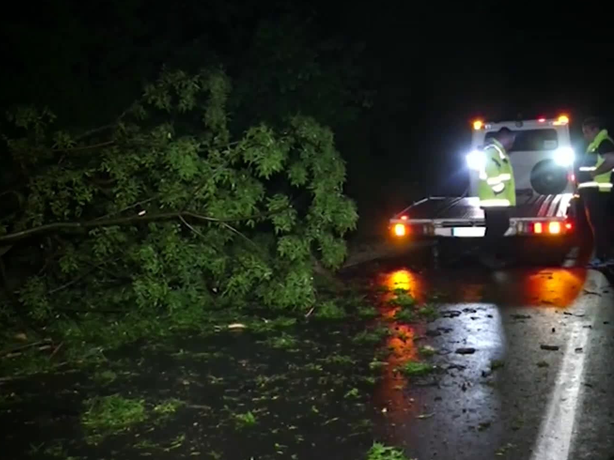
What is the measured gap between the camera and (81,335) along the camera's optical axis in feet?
25.8

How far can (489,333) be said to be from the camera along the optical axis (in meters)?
7.80

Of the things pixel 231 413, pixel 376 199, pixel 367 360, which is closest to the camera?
pixel 231 413

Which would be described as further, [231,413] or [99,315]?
[99,315]

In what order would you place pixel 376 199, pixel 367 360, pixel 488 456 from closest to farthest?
pixel 488 456
pixel 367 360
pixel 376 199

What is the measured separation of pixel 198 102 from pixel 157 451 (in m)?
5.07

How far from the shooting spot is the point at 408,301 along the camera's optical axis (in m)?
9.33

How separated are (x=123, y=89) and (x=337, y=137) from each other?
25.9ft

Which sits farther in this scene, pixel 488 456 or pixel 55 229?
pixel 55 229

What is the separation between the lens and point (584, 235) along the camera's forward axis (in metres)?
14.2

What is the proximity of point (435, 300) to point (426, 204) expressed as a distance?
3.54m

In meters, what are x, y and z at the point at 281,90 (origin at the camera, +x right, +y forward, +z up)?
(-0.37, 12.30, 2.05)

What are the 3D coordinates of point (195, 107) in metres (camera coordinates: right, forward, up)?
(-1.31, 9.86, 1.44)

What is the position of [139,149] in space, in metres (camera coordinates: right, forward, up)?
(-1.62, 8.15, 0.78)

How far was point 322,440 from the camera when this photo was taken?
17.1 ft

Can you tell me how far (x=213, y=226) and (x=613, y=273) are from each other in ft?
18.0

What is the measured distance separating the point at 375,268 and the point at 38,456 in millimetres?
7638

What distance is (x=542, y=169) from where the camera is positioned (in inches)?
517

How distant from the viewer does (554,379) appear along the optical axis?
6.29 m

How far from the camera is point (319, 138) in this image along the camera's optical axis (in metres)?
8.29

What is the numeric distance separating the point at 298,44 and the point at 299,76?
462 mm

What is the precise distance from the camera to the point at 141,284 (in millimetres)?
8071

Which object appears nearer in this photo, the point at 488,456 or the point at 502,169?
the point at 488,456
